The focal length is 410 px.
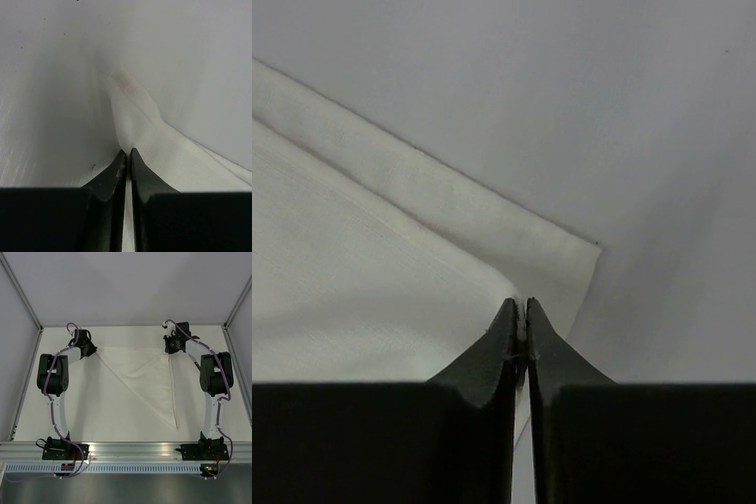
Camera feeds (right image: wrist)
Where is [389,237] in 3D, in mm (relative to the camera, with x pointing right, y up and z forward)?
(-51, 6, 186)

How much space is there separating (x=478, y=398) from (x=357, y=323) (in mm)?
136

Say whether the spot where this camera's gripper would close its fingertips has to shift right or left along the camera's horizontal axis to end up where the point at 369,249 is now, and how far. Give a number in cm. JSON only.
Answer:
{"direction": "left", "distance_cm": 6.6}

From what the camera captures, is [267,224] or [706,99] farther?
[267,224]

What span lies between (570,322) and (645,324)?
0.109ft

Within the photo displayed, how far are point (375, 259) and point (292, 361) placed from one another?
0.208ft

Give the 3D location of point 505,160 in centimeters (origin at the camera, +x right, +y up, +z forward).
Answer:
(0.1, 3.9, 17.9)

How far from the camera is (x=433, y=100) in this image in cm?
18.0

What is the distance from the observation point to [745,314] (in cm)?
17.2

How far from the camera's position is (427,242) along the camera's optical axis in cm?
18.4

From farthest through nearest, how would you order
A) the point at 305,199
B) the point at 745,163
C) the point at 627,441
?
1. the point at 305,199
2. the point at 745,163
3. the point at 627,441

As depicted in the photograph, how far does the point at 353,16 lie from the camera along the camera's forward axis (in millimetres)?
181

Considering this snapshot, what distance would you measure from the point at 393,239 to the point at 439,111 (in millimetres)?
60

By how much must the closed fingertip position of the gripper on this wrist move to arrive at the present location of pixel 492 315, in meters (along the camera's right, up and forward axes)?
(-0.011, -0.007, 0.033)

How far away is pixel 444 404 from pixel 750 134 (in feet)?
0.591

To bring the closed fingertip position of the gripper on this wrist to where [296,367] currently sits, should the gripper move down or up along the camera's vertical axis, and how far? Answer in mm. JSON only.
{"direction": "down", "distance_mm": 33}

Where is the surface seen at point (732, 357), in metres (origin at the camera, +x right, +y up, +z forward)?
(0.100, -0.046, 0.174)

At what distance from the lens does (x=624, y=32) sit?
170 mm

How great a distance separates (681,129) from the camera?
0.170 metres

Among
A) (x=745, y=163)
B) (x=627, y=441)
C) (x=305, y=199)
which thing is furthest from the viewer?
(x=305, y=199)

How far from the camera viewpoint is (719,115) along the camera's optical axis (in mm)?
168

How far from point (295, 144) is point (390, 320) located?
90 millimetres

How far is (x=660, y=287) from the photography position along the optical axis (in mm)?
175

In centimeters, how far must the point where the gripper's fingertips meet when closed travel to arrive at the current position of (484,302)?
3.6

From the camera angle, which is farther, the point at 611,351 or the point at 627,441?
the point at 611,351

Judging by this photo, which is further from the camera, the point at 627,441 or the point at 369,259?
the point at 369,259

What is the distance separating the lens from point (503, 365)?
0.092m
